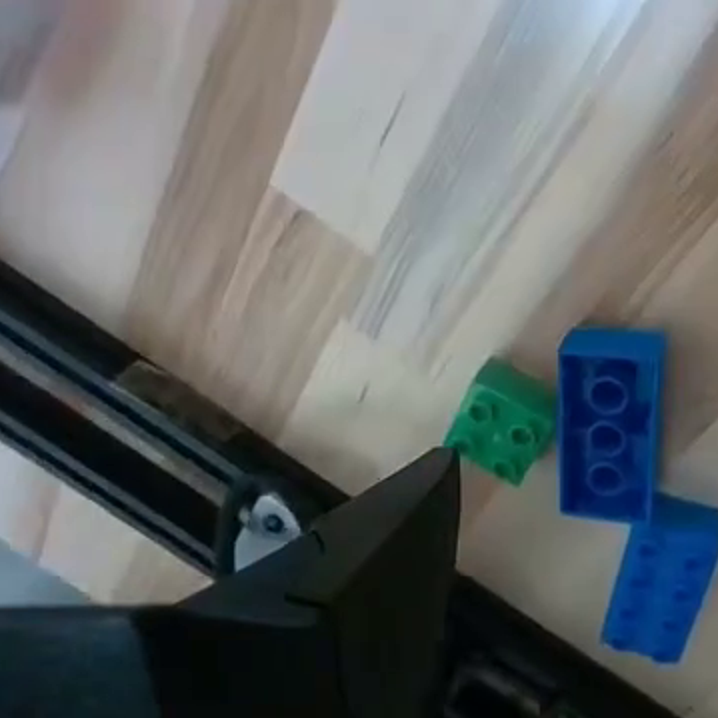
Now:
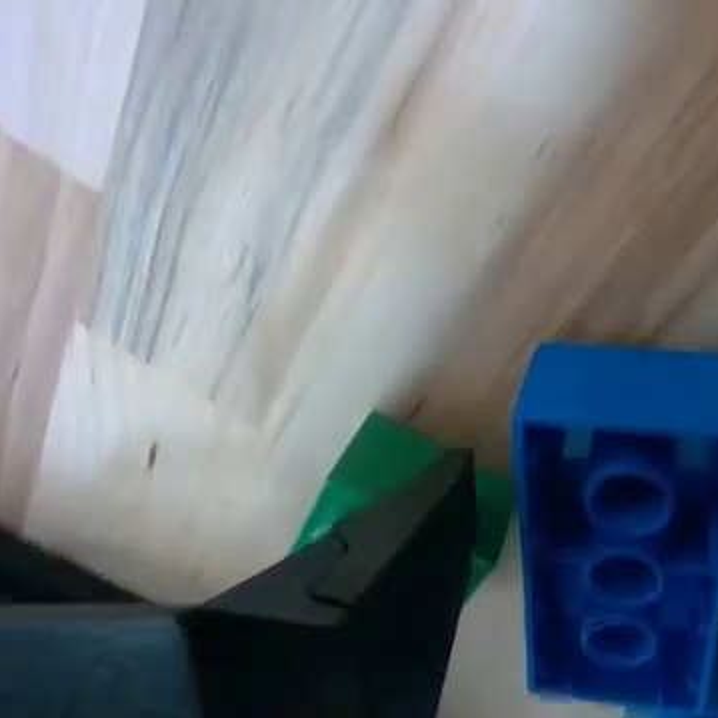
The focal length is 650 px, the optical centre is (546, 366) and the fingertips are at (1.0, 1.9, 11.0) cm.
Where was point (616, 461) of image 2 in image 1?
[603, 375]
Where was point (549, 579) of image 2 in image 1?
[571, 444]
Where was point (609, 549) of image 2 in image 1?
[598, 421]
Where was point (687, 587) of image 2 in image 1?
[638, 448]
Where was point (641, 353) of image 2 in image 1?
[619, 332]
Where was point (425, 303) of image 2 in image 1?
[517, 309]
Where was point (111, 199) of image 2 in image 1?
[375, 259]
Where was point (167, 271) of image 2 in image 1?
[393, 294]
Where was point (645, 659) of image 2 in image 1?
[619, 490]
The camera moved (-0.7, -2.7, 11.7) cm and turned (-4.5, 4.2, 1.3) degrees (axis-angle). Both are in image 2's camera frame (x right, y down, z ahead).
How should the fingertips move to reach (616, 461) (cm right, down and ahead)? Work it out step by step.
Match in image 1: (603, 375)
Lens distortion: small
Corrected for the turn = (603, 375) rotated by (4.5, -4.2, -1.3) degrees = (555, 323)
Parallax in y = 323 − 461 = -138 px
Pixels from centre = 323 − 366 = -43 px
Depth = (focal length × move down − pixels from centre × move ahead) ÷ parallax = (650 × (-2.7) − (-43) × 11.7) ÷ (-138) = (-1755 − (-503.1)) ÷ (-138) = -1251.9 ÷ (-138) = 9.1 cm
Right of the camera = (x − centre x) × depth ÷ focal length = (616 − 546) × 9.1 ÷ 650 = 1.0 cm
Down from the camera = (y − centre y) × depth ÷ focal length = (461 − 366) × 9.1 ÷ 650 = 1.3 cm
From the fingertips = (right, down, depth) − fingertips = (1.0, 1.3, 9.1) − (1.0, 1.9, 11.0) = (0.0, -0.6, -1.9) cm
Is that point where the fingertips would close? maybe
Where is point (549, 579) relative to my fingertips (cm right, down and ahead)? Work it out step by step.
Match in image 1: (571, 444)
Lens distortion: small
Corrected for the turn = (571, 444) rotated by (4.5, -4.2, -1.3) degrees = (524, 393)
Parallax in y = 393 − 579 = -186 px
Pixels from centre = 393 − 366 = 27 px
Depth = (focal length × move down − pixels from centre × move ahead) ÷ parallax = (650 × (-2.7) − 27 × 11.7) ÷ (-186) = (-1755 − 315.9) ÷ (-186) = -2070.9 ÷ (-186) = 11.1 cm
Right of the camera = (x − centre x) × depth ÷ focal length = (549 − 546) × 11.1 ÷ 650 = 0.1 cm
Down from the camera = (y − centre y) × depth ÷ focal length = (579 − 366) × 11.1 ÷ 650 = 3.6 cm
From the fingertips = (right, down, depth) − fingertips = (0.1, 3.6, 11.1) − (1.0, 1.9, 11.0) = (-0.9, 1.7, 0.1) cm
Is that point where the fingertips would close? maybe
